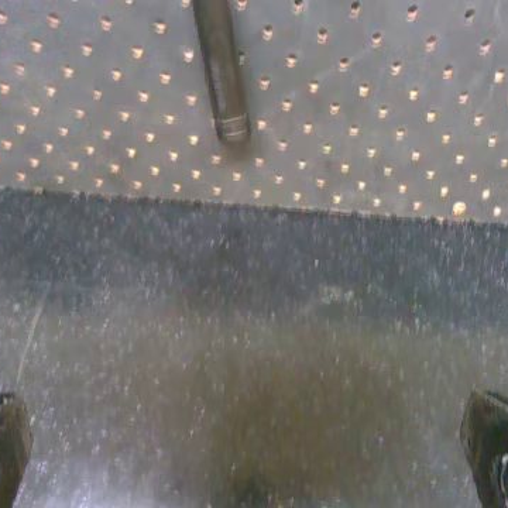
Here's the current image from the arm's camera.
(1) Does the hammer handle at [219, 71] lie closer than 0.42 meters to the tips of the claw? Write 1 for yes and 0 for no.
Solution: 1
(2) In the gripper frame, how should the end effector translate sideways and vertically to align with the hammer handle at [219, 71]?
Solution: left by 0.017 meters and up by 0.047 meters
